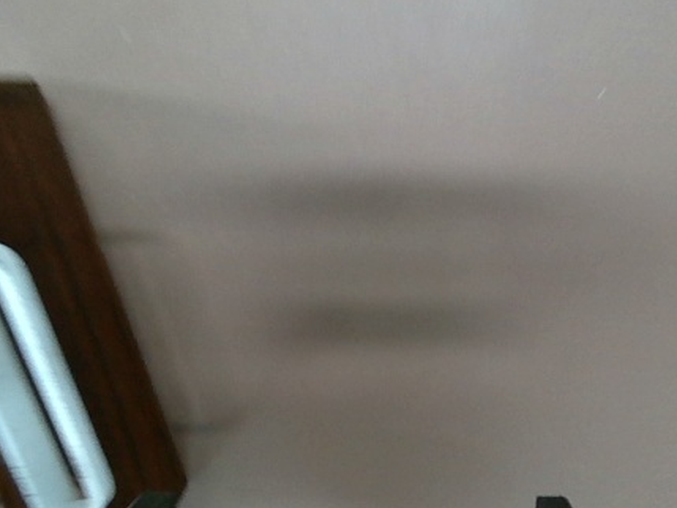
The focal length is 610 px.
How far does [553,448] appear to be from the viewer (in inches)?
20.08

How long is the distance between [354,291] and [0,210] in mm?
241

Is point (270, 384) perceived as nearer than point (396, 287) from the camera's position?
No

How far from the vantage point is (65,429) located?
14.59 inches

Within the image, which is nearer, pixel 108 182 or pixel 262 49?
pixel 262 49

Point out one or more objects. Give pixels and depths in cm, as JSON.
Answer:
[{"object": "handle", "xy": [14, 382], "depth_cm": 36.2}]

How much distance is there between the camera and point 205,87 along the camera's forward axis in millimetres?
442

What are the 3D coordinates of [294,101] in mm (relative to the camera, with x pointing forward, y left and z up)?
(438, 30, 106)

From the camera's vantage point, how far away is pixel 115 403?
46.5 centimetres

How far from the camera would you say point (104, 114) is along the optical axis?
45.6 centimetres

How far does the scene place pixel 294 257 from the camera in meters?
0.48

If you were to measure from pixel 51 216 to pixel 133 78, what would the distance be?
11.1 centimetres

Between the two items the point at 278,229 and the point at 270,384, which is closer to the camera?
the point at 278,229

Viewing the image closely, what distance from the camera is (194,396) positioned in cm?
53.0

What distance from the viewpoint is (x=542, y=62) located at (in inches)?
16.12

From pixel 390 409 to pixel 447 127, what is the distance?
23.9 cm

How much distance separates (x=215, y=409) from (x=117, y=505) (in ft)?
0.38

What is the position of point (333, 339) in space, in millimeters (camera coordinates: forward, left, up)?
(497, 3, -70)
